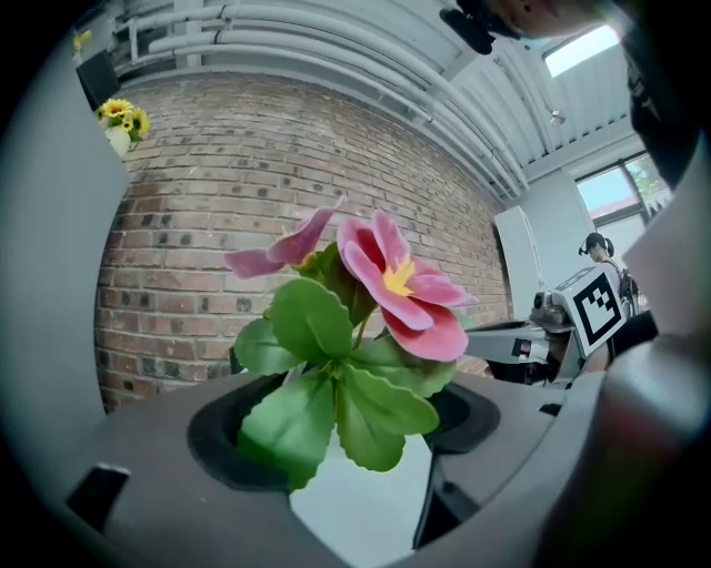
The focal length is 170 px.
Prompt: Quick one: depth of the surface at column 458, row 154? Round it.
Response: 132 centimeters

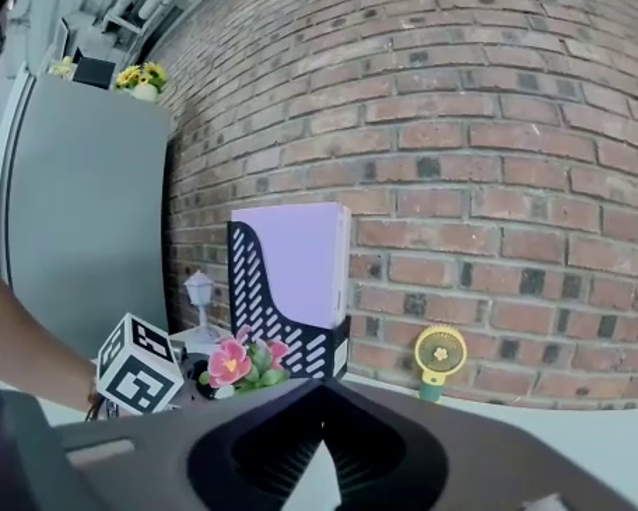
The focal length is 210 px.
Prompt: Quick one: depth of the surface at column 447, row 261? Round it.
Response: 32 centimeters

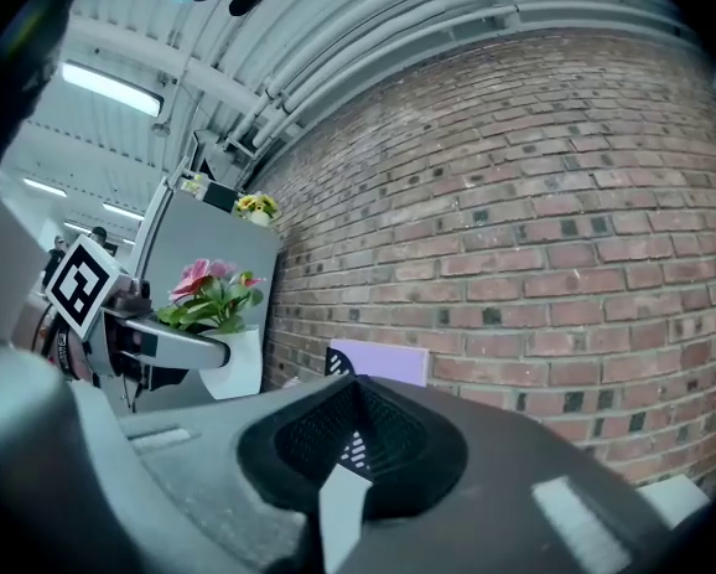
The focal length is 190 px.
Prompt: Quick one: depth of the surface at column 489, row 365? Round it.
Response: 33 centimeters

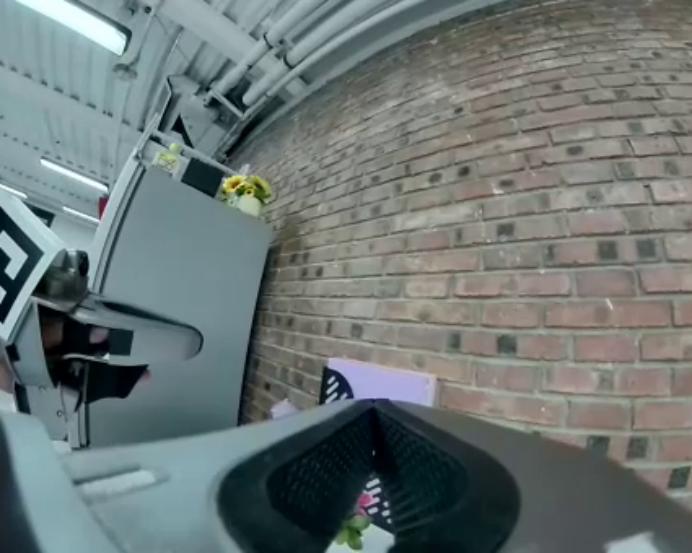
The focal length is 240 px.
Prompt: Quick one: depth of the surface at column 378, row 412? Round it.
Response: 10 centimeters

